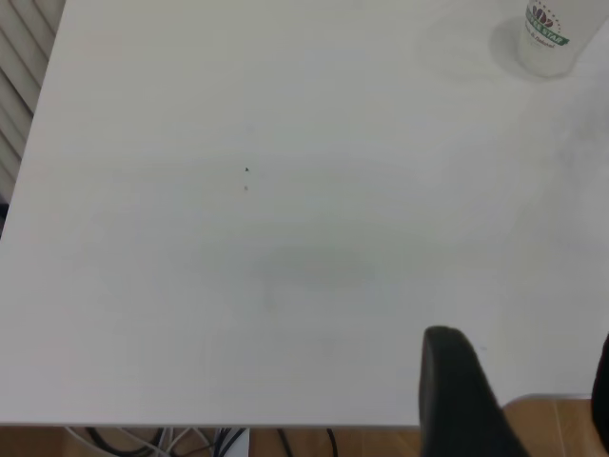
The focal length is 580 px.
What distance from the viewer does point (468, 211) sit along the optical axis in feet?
1.795

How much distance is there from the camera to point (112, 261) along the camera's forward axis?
53.5cm

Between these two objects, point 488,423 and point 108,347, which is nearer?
point 488,423

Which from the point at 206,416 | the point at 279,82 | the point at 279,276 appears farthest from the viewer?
the point at 279,82

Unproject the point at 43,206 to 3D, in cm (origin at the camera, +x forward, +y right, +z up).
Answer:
(55.9, -25.5, 2.8)

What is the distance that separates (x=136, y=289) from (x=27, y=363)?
10.6 cm

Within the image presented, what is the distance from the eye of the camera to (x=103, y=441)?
1.441 m

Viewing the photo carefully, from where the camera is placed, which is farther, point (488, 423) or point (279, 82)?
point (279, 82)

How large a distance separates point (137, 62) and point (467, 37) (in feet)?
1.163

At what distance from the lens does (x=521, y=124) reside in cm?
58.5

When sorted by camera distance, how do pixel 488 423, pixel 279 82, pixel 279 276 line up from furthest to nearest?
pixel 279 82, pixel 279 276, pixel 488 423

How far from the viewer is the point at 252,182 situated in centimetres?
56.6

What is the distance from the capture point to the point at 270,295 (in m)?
0.518

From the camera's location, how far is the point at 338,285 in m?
0.521

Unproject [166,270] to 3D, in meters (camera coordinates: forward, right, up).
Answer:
(0.530, -0.132, -0.032)

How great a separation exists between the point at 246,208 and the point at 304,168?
71 millimetres

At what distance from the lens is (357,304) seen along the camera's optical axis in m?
0.513

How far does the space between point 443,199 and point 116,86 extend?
0.357 metres

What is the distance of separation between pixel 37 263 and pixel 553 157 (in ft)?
1.622

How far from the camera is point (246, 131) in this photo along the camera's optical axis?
59.0 centimetres

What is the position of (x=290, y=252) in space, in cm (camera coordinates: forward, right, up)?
(53.5, -1.9, -1.6)

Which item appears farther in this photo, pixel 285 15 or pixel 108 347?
pixel 285 15

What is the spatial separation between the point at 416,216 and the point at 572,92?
0.216 metres
